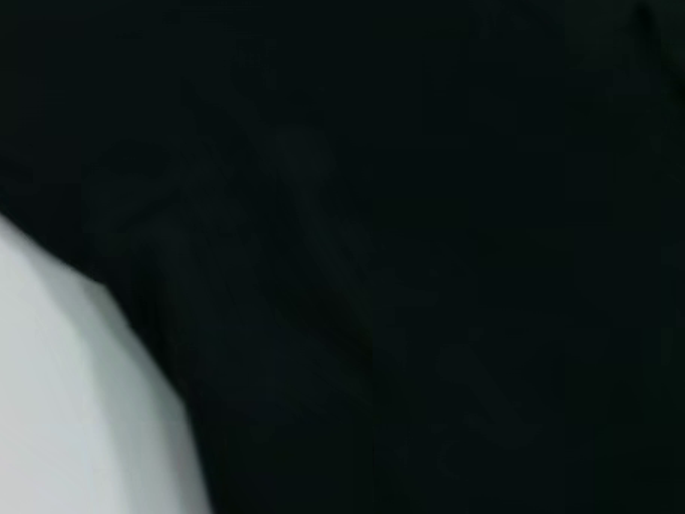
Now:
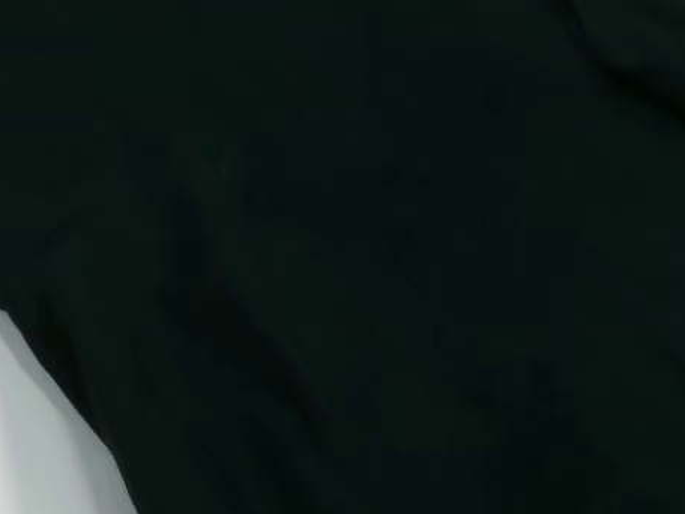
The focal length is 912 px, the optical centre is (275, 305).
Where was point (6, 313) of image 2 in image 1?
[103, 285]
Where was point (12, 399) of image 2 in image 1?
[102, 361]
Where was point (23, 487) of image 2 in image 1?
[110, 442]
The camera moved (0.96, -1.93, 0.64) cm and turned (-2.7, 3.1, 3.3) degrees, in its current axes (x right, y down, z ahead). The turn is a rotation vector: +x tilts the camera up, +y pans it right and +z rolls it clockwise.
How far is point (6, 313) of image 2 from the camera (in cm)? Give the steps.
Same point in image 1: (103, 285)
Lens distortion: small
Corrected for the turn = (103, 285) rotated by (2.7, -3.1, -3.3) degrees = (49, 253)
Parallax in y = 253 − 313 = -60 px
Pixels from centre = 253 − 305 = -52 px
Depth = (focal length × move down − pixels from centre × move ahead) / parallax = (912 × (-1.93) − (-52) × 0.64) / (-60) = (-1760.16 − (-33.28)) / (-60) = -1726.88 / (-60) = 28.8 cm
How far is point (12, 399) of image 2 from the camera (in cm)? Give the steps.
Same point in image 1: (102, 361)
Lens distortion: small
Corrected for the turn = (102, 361) rotated by (2.7, -3.1, -3.3) degrees = (53, 330)
Parallax in y = 330 − 399 = -69 px
Pixels from centre = 330 − 305 = 25 px
Depth = (focal length × move down − pixels from centre × move ahead) / parallax = (912 × (-1.93) − 25 × 0.64) / (-69) = (-1760.16 − 16) / (-69) = -1776.16 / (-69) = 25.7 cm
